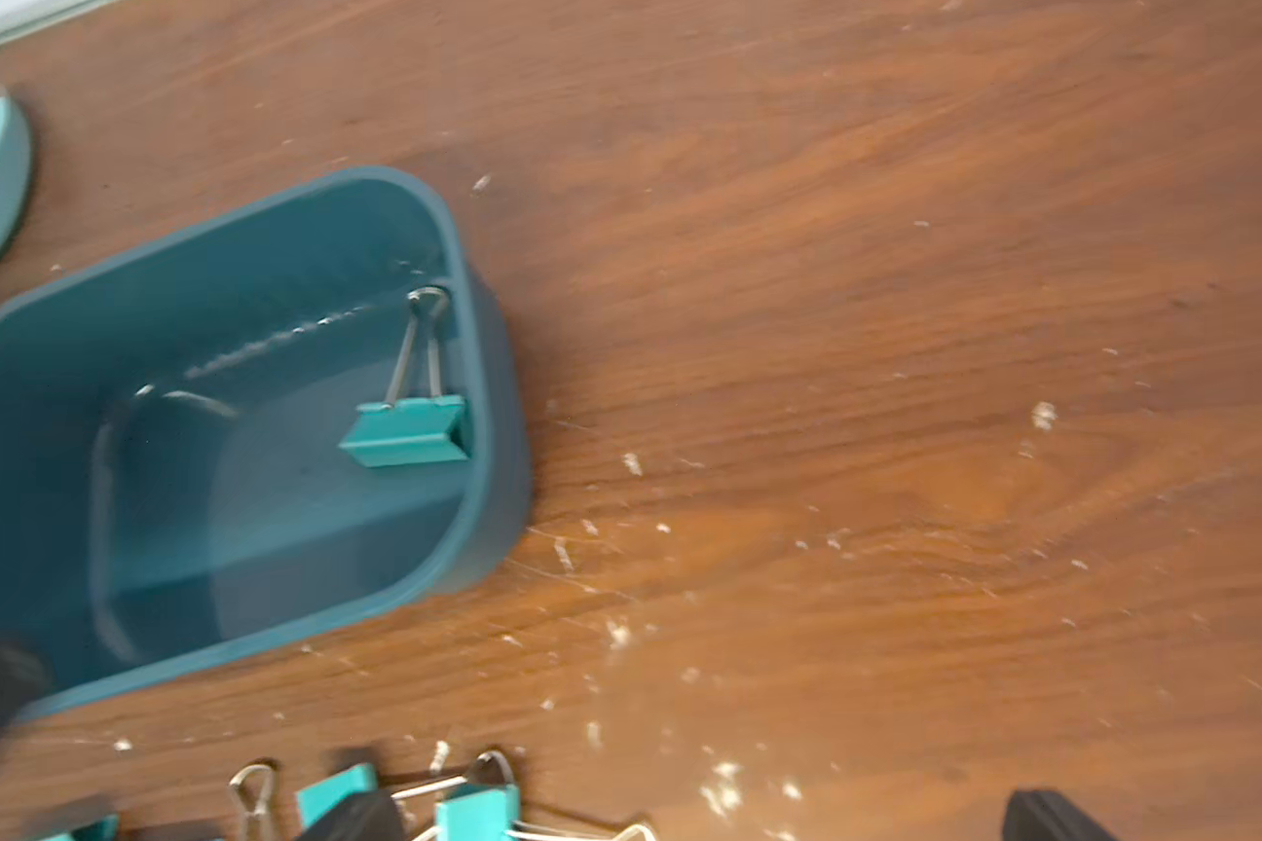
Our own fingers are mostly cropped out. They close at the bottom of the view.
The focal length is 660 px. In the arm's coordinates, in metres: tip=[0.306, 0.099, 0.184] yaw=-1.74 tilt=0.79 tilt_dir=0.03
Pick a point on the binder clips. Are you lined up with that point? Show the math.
Binder clips: at (406, 436)
Spot straight below the gripper: (757, 736)
Gap right in the image: about -0.147 m
Gap up in the image: about 0.114 m
Image right, in the arm's axes = (cos(yaw), sin(yaw)) = (cos(-1.74), sin(-1.74)) = (-0.168, -0.986)
Image up, in the arm's axes = (-sin(yaw), cos(yaw)) = (0.986, -0.168)
Move = gap right * image right + gap up * image up = -0.147 * (-0.168, -0.986) + 0.114 * (0.986, -0.168) = (0.137, 0.126) m
Goal = tip + move = (0.306, 0.099) + (0.137, 0.126) = (0.443, 0.225) m
Length of the move = sqrt(0.137^2 + 0.126^2) = 0.186 m
Lined up (within 0.02 m)? 0.186 >= 0.02, so no
